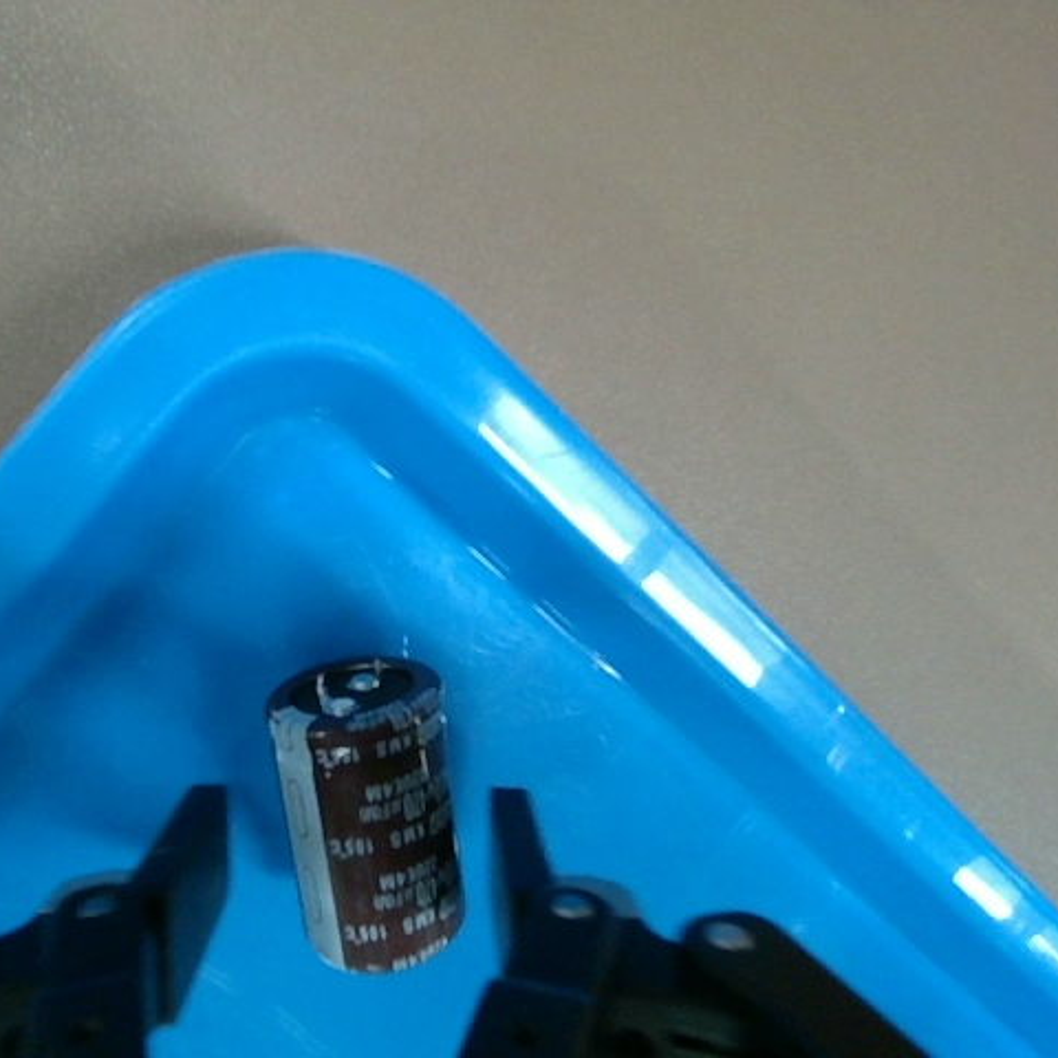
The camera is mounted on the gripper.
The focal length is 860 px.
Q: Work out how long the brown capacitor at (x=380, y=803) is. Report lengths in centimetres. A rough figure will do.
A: 5 cm
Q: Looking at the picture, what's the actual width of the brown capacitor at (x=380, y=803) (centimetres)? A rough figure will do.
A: 3 cm
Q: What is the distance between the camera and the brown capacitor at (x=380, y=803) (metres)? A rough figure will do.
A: 0.14 m
